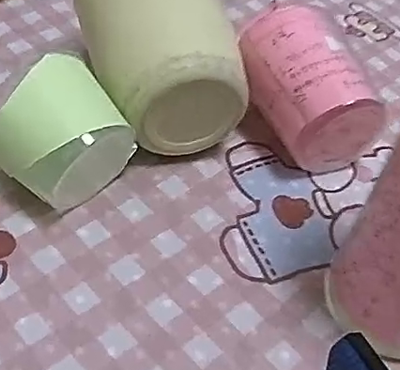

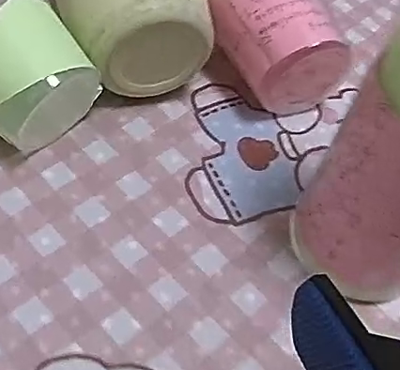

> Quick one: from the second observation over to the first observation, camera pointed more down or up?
up
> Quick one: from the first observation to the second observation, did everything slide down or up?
up
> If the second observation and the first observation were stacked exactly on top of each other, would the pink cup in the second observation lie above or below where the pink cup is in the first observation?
above
